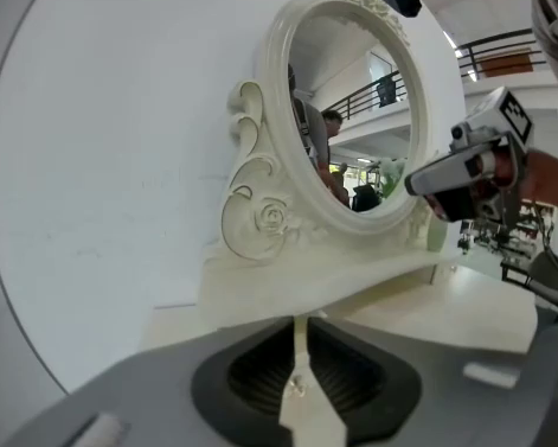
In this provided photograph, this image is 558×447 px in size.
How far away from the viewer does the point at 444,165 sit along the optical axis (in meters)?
0.120

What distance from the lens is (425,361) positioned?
0.039m

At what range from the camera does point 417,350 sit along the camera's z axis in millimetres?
47

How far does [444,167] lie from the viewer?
0.121 meters

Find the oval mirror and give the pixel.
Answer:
(346, 103)

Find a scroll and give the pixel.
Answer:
[250, 204]
